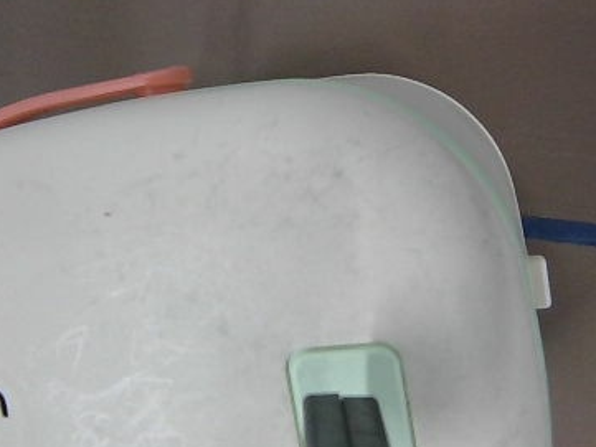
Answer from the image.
Input: I'd like to know the distance between pixel [347, 27] and the spot at pixel [342, 368].
Output: ~8.1 inches.
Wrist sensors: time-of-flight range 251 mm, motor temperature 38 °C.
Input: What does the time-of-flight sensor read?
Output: 251 mm.
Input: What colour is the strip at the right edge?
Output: The strip at the right edge is dark blue.
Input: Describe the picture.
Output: A close view of a scuffed, pale, rounded object with a light green panel holding dark grey parts, with a coral-coloured piece at its top left and a blue strip at the right, against a brown background.
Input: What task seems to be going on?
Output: The camera is close to a pale, rounded object, but the photo doesn't make clear what the task is.
